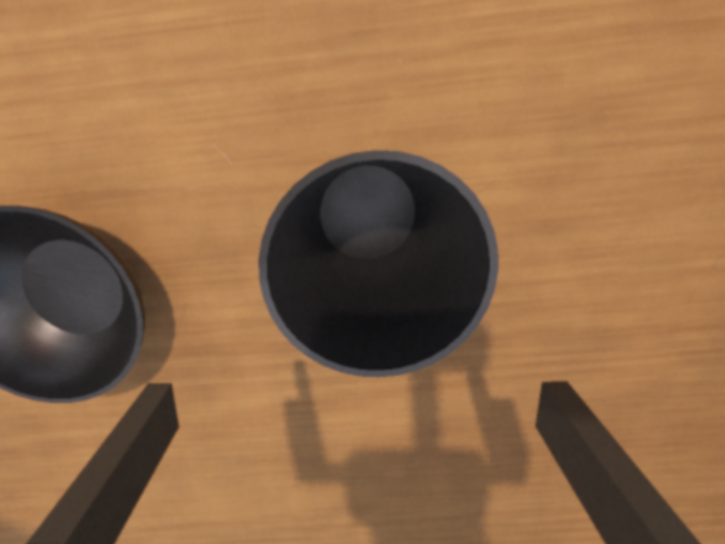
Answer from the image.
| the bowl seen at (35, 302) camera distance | 0.273m |
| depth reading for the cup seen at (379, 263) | 0.262m |
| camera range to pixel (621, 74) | 0.245m |
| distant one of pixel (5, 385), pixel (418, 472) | pixel (418, 472) |
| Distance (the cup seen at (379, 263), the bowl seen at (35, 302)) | 0.217m |
